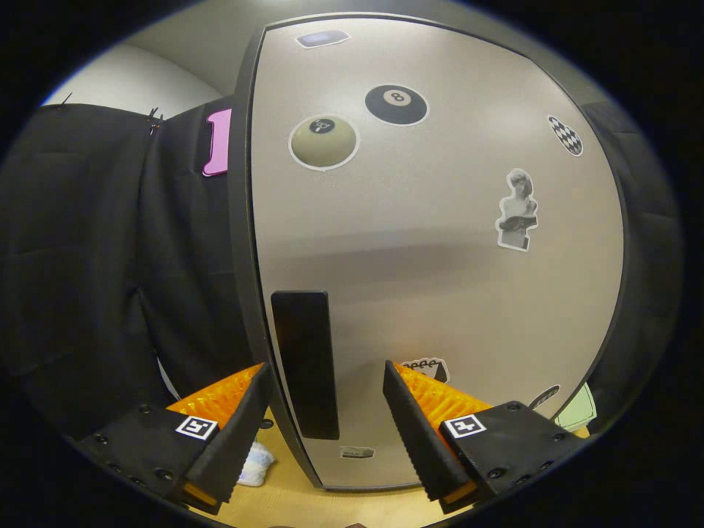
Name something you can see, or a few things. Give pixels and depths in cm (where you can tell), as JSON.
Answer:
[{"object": "cabinet door", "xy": [436, 257], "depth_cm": 14.0}, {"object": "dark upright handle", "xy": [305, 363]}]

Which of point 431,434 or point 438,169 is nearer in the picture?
point 431,434

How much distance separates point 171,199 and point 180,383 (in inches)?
31.32

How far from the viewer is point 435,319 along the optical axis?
0.14m

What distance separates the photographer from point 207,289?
617mm

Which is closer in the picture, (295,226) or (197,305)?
(295,226)

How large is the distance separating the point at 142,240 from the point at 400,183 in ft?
2.80

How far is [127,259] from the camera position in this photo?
0.53m

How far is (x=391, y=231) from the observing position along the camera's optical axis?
138 mm

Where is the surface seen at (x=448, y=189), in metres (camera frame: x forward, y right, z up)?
(0.134, 0.063, 0.054)

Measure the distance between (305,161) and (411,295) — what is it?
0.381ft

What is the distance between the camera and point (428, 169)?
0.13 metres

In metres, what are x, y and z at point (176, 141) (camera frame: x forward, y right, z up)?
(0.564, -0.634, 0.536)

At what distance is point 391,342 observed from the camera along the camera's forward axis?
0.15 m

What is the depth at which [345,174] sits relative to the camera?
133mm

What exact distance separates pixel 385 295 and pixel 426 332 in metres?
0.04

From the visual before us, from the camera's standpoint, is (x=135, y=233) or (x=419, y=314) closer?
(x=419, y=314)

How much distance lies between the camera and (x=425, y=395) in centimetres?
9.6
